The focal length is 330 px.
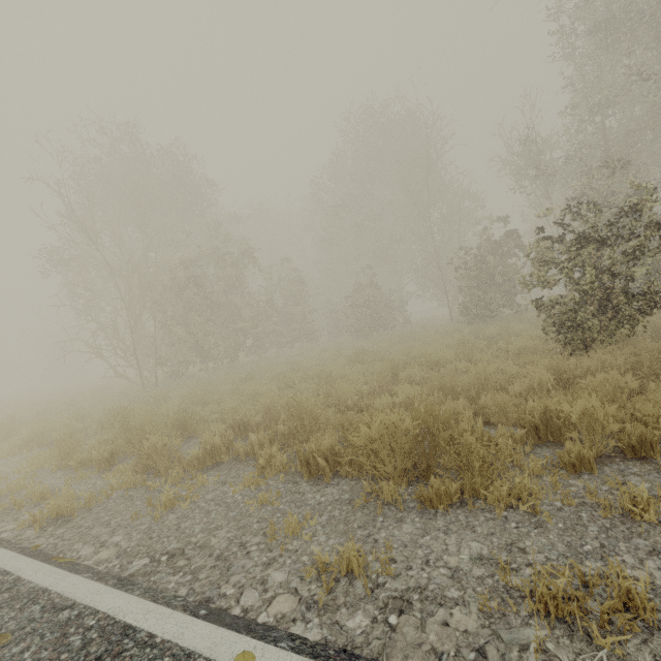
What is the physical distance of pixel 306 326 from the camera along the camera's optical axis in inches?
834

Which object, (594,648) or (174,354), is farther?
(174,354)

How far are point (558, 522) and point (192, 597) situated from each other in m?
2.61

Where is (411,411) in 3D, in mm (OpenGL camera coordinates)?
(816, -816, -3328)

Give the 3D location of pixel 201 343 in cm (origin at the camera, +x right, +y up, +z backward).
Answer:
(-615, -62, -1580)

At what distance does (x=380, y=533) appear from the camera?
2.61 meters

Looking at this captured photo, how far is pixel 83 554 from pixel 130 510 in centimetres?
78

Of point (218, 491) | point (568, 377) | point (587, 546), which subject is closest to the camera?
point (587, 546)

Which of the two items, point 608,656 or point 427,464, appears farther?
point 427,464

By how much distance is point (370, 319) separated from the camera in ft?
64.6

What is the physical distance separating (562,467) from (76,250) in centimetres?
2409

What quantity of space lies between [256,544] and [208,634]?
960mm

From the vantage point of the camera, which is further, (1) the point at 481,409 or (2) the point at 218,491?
(1) the point at 481,409

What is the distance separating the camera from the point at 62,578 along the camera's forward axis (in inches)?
99.9

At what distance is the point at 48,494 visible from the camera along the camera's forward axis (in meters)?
4.73

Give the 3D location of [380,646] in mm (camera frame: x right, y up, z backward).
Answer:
(256, -1611, -1688)

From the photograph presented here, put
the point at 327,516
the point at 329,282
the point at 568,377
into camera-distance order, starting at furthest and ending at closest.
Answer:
1. the point at 329,282
2. the point at 568,377
3. the point at 327,516

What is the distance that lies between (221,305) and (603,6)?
19.1 metres

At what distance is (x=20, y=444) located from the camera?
316 inches

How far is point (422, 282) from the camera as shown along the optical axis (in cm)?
2761

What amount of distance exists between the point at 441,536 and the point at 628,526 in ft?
3.99

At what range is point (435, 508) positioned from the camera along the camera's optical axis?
2.78 m
